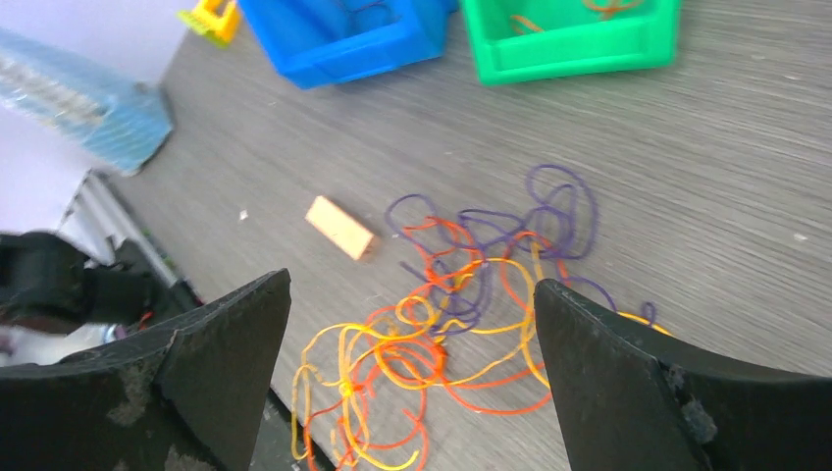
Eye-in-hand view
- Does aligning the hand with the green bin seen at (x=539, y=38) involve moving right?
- Yes.
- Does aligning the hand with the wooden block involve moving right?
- No.
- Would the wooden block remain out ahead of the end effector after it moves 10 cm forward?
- Yes.
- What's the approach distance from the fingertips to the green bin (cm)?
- 18.5 cm.
